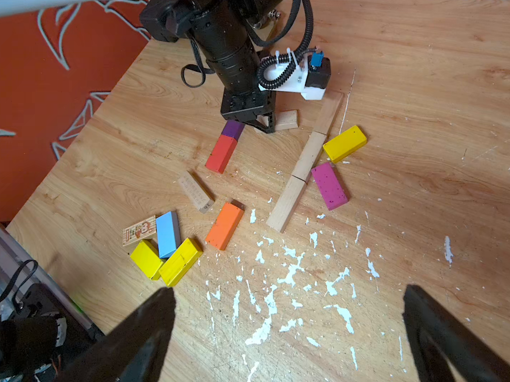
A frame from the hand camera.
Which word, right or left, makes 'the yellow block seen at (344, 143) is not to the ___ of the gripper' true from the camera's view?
left
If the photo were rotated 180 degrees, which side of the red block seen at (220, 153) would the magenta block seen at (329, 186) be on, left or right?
left
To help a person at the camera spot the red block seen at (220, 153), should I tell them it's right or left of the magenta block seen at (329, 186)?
left
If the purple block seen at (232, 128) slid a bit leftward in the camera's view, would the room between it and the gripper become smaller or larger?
larger
